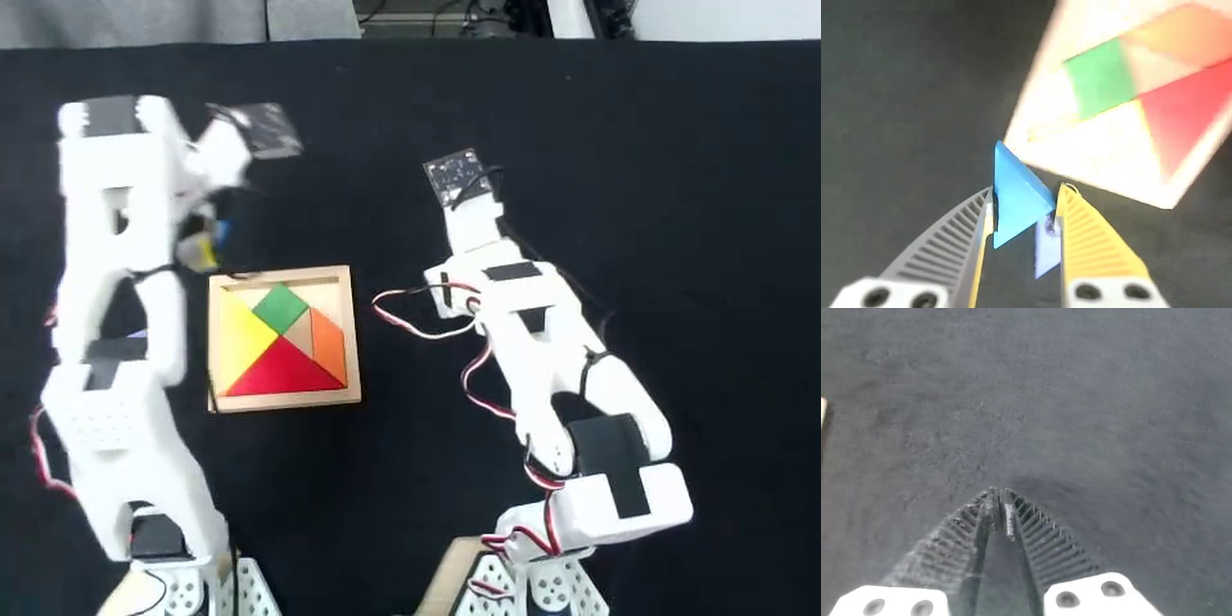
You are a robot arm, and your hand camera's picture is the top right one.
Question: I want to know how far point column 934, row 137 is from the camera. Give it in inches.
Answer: About 7.5 inches.

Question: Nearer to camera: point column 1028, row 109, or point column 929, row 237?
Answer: Point column 929, row 237.

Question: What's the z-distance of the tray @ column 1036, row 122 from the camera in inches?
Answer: About 7.1 inches.

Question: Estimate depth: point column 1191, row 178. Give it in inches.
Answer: About 7.4 inches.

